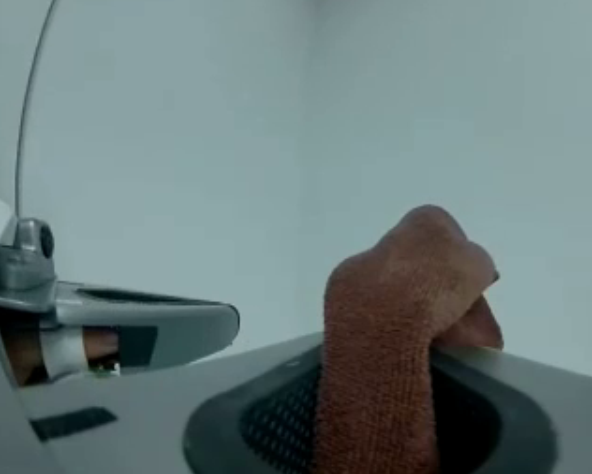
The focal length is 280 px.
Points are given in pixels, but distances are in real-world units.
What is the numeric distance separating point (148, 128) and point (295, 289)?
0.648m

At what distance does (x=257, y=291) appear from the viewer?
868 mm

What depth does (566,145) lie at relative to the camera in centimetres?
46.3

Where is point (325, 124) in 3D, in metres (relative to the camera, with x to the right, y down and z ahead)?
(0.090, -0.395, 0.955)

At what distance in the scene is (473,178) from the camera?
627 millimetres

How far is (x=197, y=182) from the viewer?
2.354 feet

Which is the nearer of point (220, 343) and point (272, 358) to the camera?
point (272, 358)

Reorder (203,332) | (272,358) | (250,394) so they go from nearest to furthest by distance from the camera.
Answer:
(250,394), (272,358), (203,332)

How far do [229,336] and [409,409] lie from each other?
0.426 ft

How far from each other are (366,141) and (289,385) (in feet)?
2.842

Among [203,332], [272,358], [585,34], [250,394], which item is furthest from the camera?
[585,34]

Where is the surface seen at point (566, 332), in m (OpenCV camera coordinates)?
(0.608, 0.260, 0.464)

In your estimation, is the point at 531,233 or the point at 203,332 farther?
the point at 531,233

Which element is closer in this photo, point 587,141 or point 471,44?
point 587,141

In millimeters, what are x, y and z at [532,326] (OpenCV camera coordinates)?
(545, 244, 519)

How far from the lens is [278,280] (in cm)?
92.9

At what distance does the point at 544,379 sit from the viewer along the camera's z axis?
54mm

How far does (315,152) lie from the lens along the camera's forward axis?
97.3 centimetres

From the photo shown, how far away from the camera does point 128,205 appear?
58.7 cm

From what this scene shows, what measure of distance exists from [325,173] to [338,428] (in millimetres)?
905

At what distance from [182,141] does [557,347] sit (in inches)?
40.67

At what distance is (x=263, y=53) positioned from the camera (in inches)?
33.34

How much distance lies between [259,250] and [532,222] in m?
0.759
